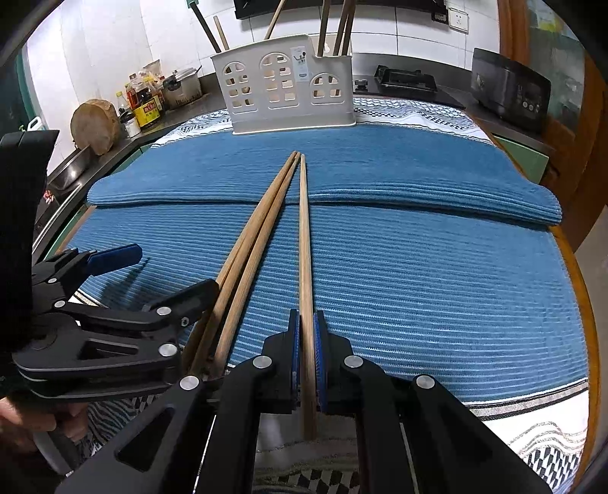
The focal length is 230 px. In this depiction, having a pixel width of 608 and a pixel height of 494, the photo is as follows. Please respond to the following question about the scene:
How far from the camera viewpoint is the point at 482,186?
6.36 inches

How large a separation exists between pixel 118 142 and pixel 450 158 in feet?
4.07

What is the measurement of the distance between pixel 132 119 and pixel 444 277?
117.9cm

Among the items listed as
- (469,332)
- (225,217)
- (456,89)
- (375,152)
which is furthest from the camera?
(456,89)

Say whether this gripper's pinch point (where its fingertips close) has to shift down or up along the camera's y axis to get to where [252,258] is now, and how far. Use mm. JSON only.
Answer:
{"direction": "up", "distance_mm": 37}

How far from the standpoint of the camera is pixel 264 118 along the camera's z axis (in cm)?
29.3

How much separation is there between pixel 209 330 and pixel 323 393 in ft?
0.28

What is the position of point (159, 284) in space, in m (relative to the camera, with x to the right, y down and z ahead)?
(-0.118, 0.021, 0.166)

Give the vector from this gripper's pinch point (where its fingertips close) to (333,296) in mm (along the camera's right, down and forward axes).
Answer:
(17, -13, 11)

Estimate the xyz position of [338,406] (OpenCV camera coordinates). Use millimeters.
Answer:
(11, 47, 64)

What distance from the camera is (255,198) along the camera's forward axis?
205 mm

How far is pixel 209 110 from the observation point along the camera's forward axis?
644 millimetres

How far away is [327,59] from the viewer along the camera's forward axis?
0.692 ft

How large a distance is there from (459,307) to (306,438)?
0.12 metres

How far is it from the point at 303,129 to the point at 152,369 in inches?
12.81

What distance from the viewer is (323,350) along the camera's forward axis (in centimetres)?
8.7

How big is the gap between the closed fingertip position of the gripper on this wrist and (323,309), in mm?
15

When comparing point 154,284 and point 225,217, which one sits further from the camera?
point 225,217

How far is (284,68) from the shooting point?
0.743ft

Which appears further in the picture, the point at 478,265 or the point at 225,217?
the point at 225,217

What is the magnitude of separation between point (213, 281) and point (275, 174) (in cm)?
13.5

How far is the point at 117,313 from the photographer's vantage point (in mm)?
79

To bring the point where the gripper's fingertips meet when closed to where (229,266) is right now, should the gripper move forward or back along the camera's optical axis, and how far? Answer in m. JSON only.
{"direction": "forward", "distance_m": 0.027}

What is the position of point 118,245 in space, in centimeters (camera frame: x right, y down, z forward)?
(-21.4, -1.5, 20.9)

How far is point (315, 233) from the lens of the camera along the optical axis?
0.573 ft

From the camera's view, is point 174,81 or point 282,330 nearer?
point 282,330

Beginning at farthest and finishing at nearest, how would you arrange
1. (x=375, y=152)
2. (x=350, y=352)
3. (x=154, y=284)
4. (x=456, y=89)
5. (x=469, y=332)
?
(x=456, y=89), (x=375, y=152), (x=154, y=284), (x=469, y=332), (x=350, y=352)
